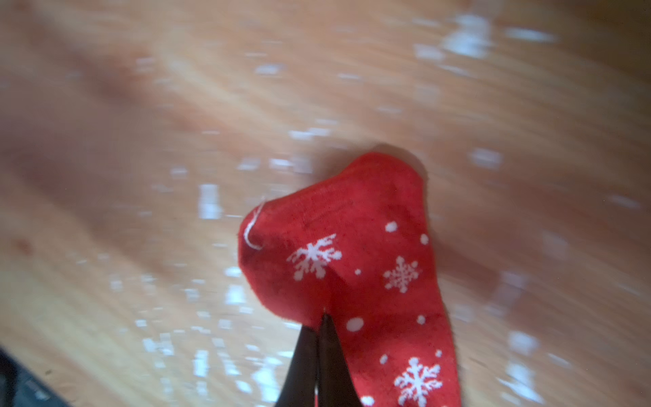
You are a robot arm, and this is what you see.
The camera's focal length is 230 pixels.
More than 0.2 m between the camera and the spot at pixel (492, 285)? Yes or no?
no

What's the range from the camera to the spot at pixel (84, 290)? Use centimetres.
16.8 cm

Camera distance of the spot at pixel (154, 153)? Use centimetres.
13.3 cm

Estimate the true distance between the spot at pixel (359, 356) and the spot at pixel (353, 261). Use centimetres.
3.7 cm

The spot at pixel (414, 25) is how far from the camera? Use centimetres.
9.2 cm

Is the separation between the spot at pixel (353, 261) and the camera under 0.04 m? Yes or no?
no

